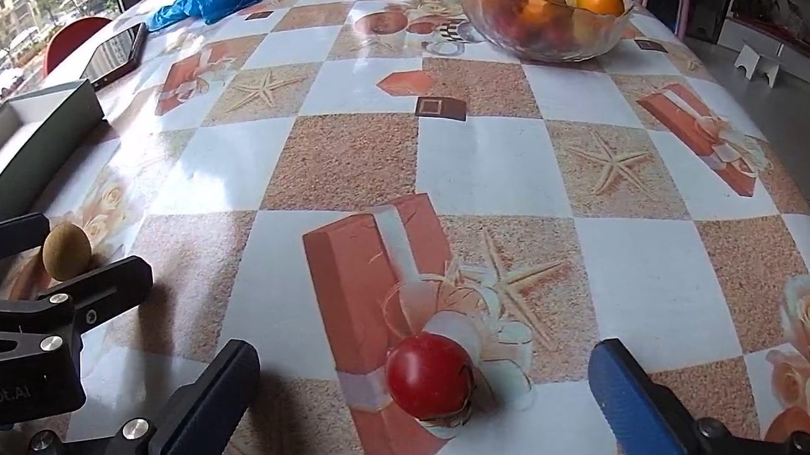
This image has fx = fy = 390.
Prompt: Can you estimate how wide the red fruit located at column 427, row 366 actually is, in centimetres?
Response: 2.2

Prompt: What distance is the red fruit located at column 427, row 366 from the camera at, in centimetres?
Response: 9.3

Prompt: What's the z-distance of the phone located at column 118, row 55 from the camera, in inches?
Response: 11.1

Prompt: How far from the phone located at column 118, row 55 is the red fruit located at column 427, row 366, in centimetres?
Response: 42.7

